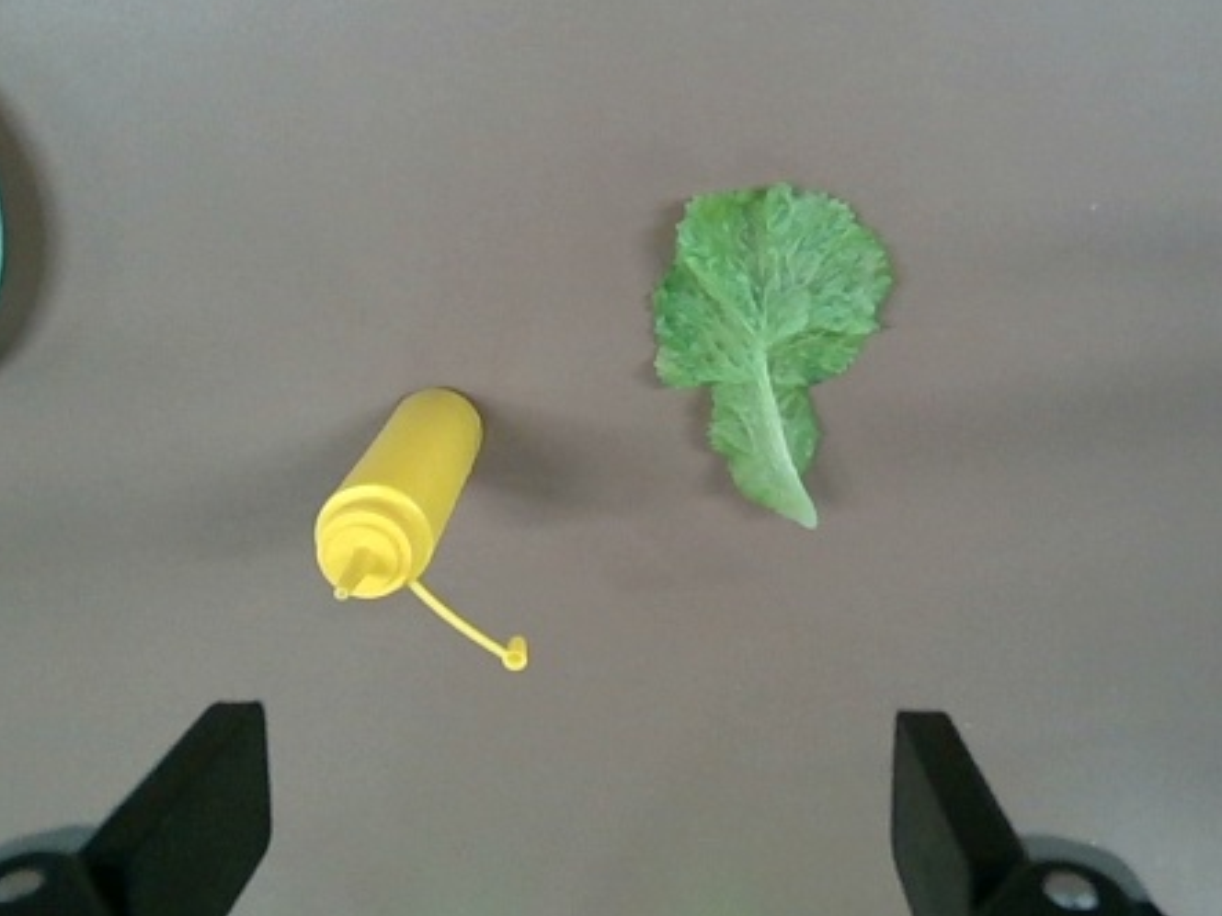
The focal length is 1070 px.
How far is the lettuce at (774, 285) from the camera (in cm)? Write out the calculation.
Real span: about 14.1 cm
Edges: (720, 456), (805, 190)
Span in pixels = sqrt((805 - 720)^2 + (456 - 190)^2) = 279 px
Depth = focal length * real span / span in pixels = 1070 * 14.1 / 279 = 54.1 cm
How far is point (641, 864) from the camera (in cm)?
64.1
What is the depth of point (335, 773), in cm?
62.2
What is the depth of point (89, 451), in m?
0.564
